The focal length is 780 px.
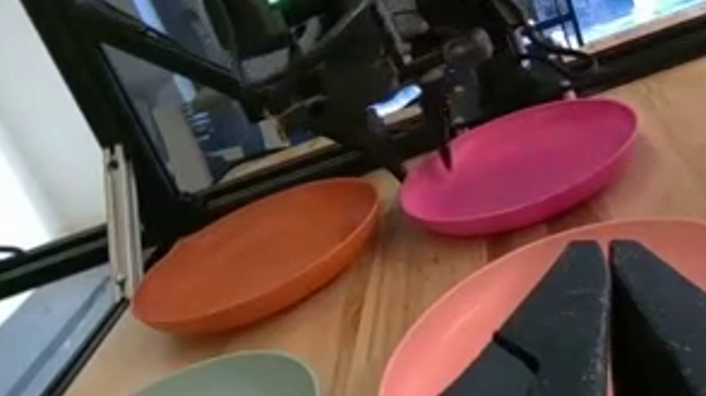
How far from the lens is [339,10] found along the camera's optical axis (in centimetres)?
58.7

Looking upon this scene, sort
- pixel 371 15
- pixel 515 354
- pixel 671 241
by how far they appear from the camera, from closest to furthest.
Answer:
pixel 515 354, pixel 671 241, pixel 371 15

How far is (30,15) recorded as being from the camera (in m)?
0.767

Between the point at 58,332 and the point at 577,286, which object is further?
the point at 58,332

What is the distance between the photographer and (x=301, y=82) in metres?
0.605

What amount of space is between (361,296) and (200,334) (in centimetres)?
11.7

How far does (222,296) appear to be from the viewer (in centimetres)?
65.2

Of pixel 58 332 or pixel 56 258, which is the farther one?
pixel 56 258

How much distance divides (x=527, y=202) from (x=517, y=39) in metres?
0.237

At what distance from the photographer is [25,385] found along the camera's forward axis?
699 millimetres

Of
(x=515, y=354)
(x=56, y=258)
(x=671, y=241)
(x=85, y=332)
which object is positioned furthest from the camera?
(x=56, y=258)

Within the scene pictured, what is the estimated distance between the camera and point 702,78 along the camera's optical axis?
0.648 meters

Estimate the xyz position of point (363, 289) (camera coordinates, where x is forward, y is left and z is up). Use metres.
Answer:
(0.565, -0.010, -0.063)

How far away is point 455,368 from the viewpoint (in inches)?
16.17

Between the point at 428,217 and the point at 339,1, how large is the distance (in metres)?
0.174

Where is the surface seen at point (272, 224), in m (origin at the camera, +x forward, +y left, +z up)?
(0.726, 0.066, -0.022)

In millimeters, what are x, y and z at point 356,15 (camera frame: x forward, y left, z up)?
(572, -4, 132)

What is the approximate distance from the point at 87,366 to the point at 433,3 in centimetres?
39.5

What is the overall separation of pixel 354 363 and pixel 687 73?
1.357ft

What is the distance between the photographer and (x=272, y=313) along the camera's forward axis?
57.6 centimetres

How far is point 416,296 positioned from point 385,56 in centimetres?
18.3

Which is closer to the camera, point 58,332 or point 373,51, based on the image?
point 373,51

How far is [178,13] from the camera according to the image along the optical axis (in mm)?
2027
